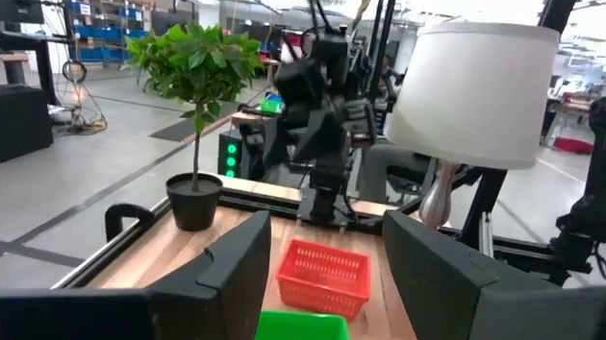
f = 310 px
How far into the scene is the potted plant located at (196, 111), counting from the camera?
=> 60.0 cm
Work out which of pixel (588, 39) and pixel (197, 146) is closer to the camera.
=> Pixel (197, 146)
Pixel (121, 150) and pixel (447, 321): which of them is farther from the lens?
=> Pixel (121, 150)
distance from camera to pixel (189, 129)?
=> 431.7 cm
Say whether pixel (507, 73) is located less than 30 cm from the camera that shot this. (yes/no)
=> No
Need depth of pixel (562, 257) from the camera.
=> 73.6 cm
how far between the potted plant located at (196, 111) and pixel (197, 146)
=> 9.5 cm
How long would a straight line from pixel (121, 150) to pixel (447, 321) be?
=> 380.5 cm
